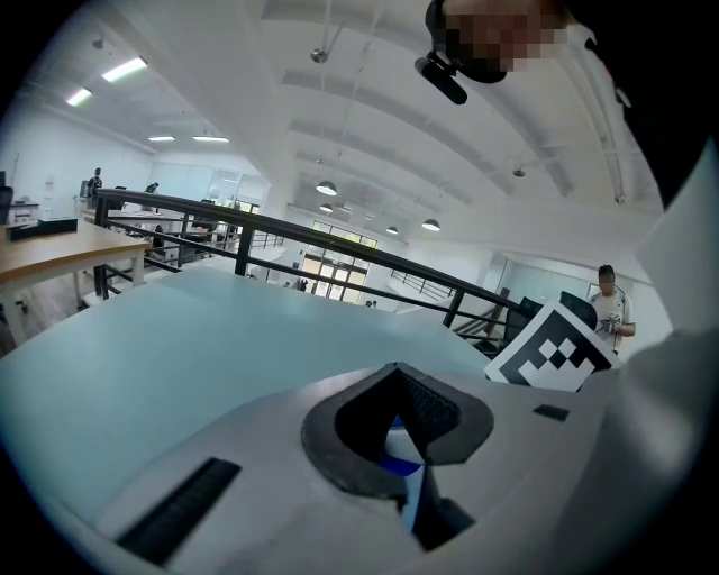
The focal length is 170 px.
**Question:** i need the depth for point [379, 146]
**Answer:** 3.65m

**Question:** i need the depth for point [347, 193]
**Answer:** 6.25m

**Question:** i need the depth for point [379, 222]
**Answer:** 7.69m

